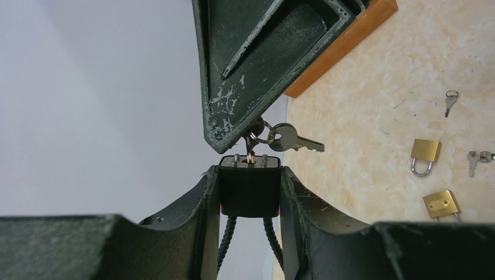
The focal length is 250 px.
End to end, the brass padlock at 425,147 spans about 6 cm.
